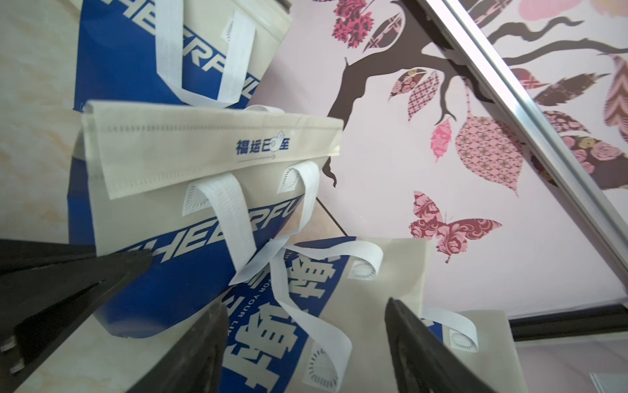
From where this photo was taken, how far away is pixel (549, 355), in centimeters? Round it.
about 45 centimeters
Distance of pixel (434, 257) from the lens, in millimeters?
about 560 millimeters
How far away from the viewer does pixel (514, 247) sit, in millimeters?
about 469 millimeters
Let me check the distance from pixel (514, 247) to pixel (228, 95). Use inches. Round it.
about 24 inches
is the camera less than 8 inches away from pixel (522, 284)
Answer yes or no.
no
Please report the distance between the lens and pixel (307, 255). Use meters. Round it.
about 0.27 meters
